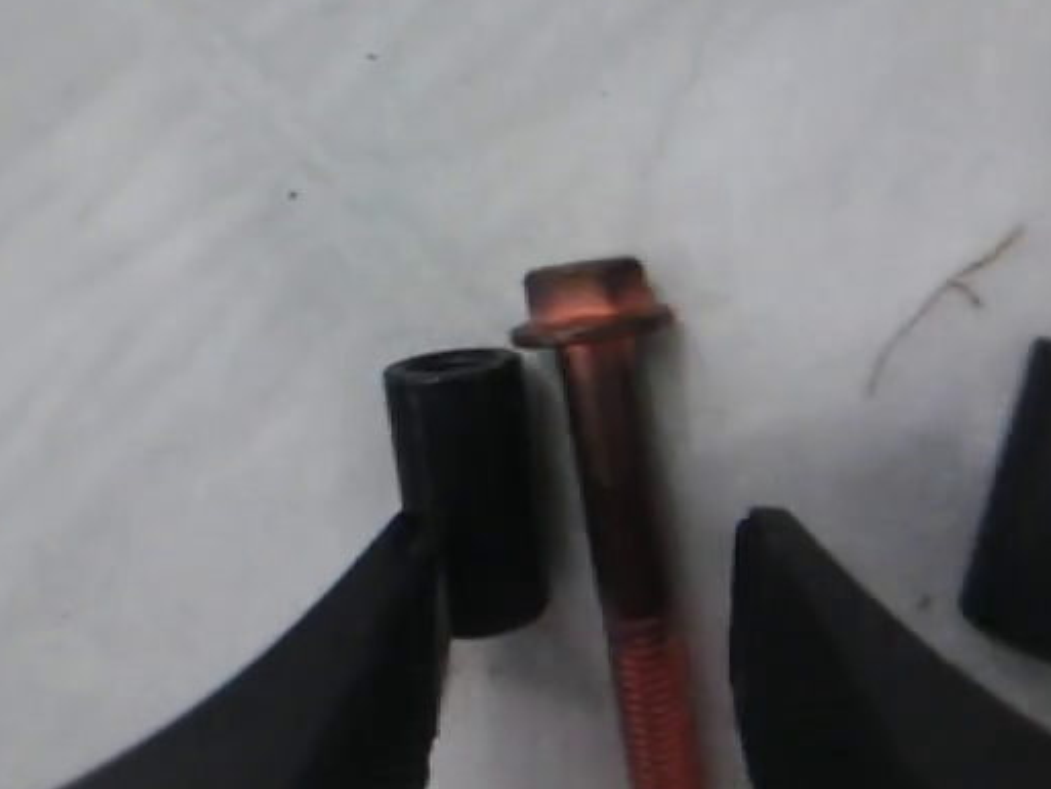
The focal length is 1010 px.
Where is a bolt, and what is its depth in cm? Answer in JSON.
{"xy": [621, 556], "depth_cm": 12.6}
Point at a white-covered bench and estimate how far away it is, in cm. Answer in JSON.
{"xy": [162, 123], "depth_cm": 15.2}
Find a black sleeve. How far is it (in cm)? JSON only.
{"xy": [470, 488], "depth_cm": 12.2}
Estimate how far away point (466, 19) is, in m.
0.141
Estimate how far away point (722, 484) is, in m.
0.135
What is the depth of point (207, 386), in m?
0.151
